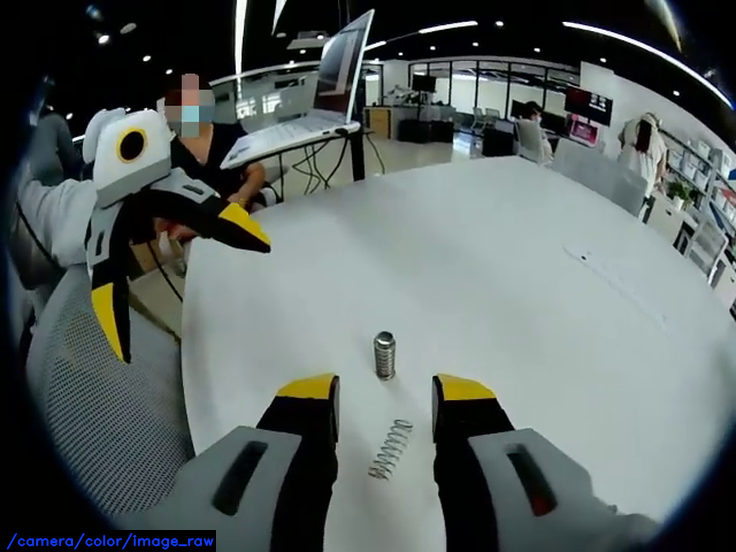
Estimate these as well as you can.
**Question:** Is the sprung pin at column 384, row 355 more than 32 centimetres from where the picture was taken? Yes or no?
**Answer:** no

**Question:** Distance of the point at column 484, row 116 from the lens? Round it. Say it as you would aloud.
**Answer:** four hundred fourteen centimetres

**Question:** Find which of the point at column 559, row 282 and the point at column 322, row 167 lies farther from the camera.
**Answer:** the point at column 322, row 167

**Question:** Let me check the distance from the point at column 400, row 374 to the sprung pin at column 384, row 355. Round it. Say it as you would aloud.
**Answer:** four centimetres

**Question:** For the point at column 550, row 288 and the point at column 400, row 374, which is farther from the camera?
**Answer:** the point at column 550, row 288

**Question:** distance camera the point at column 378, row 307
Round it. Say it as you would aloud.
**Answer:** twenty-six centimetres

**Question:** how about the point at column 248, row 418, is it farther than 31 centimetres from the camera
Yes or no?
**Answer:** no

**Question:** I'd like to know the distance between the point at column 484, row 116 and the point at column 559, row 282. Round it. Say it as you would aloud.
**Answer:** five hundred fifty-five centimetres

